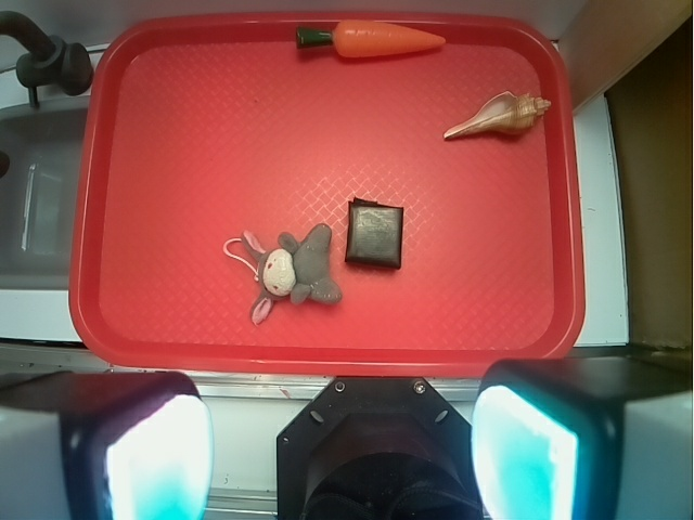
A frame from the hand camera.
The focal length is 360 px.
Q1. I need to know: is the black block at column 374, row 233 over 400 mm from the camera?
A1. No.

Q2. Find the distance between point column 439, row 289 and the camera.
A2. 272 mm.

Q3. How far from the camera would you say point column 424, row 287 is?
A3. 272 mm.

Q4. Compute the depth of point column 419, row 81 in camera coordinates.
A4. 290 mm.

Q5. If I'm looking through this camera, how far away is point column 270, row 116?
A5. 289 mm.

